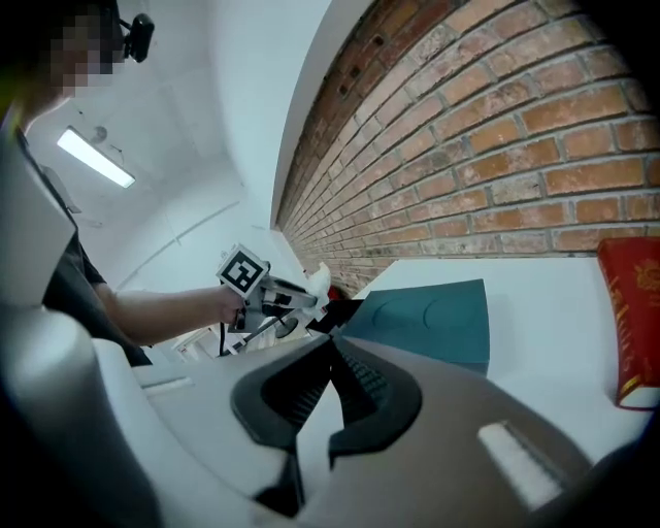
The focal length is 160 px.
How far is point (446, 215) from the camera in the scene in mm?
361

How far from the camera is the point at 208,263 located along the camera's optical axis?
7.135 feet

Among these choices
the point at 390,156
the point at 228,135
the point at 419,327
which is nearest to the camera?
the point at 419,327

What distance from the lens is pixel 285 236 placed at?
2.51 m

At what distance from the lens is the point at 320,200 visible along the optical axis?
89.8 centimetres

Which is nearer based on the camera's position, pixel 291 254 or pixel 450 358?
pixel 450 358

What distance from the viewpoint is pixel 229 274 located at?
22.5 cm

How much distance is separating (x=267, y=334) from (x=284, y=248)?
1.50 m

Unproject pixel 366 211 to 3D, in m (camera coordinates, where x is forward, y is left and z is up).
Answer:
(0.627, -0.140, 0.205)

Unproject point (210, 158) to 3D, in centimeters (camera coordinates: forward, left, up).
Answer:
(206.9, 220.1, 184.9)

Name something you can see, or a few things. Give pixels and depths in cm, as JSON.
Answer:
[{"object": "box", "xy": [429, 319], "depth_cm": 20.6}]

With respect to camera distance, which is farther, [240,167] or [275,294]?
[240,167]

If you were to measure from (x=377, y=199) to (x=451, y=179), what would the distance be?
10.62 inches

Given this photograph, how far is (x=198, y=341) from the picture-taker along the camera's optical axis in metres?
2.02

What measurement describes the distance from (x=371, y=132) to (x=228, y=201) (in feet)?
8.98

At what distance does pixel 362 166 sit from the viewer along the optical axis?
1.655 ft

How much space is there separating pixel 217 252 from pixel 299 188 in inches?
82.46

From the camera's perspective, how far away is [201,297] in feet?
0.72
